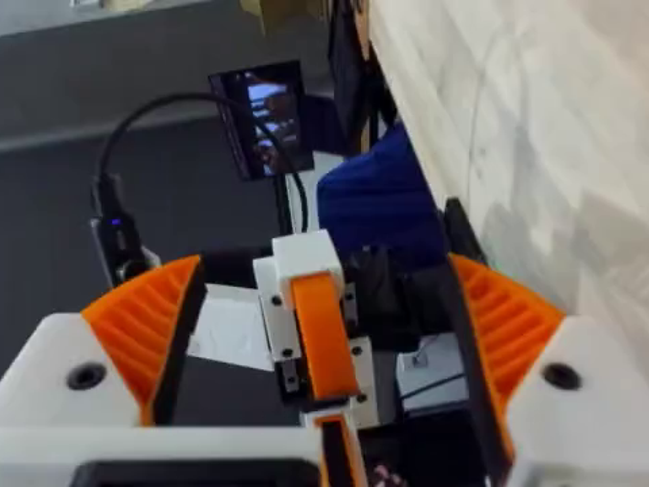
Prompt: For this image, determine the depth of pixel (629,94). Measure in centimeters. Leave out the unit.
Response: 23.2

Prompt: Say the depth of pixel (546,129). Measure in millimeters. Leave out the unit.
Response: 313

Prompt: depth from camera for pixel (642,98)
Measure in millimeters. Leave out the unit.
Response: 224

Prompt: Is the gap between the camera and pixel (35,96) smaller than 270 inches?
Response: yes

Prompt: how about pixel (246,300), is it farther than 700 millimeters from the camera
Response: no

